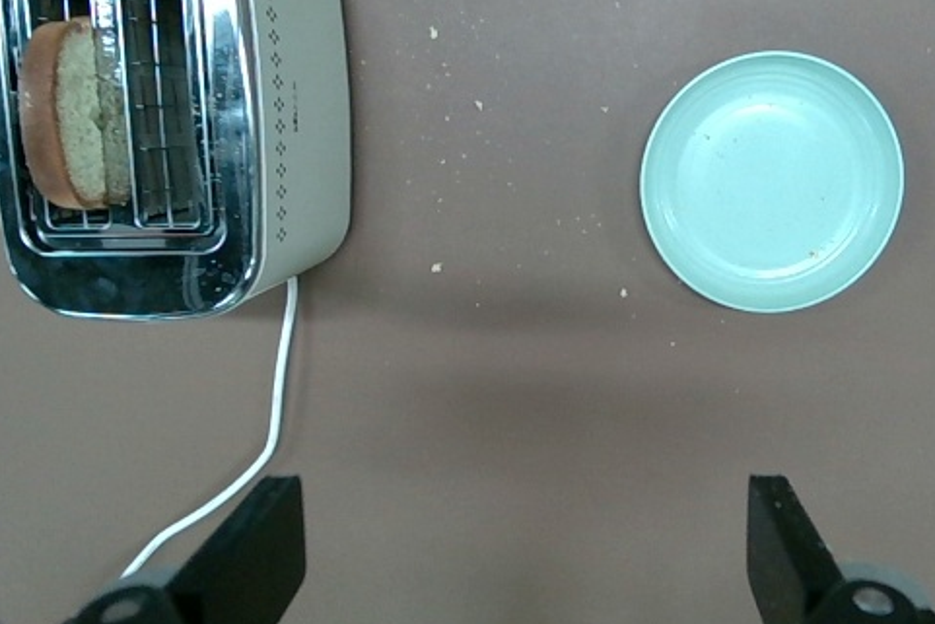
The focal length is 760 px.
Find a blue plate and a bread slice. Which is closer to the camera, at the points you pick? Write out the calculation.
Blue plate: pixel (770, 179), depth ≈ 58.0 cm
Bread slice: pixel (70, 100), depth ≈ 38.9 cm
Comparison: 38.9 < 58.0
Answer: bread slice
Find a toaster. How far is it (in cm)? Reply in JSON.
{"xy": [212, 12], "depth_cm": 40.7}
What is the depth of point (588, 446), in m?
0.618
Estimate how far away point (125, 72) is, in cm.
41.5
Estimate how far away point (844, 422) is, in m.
0.609
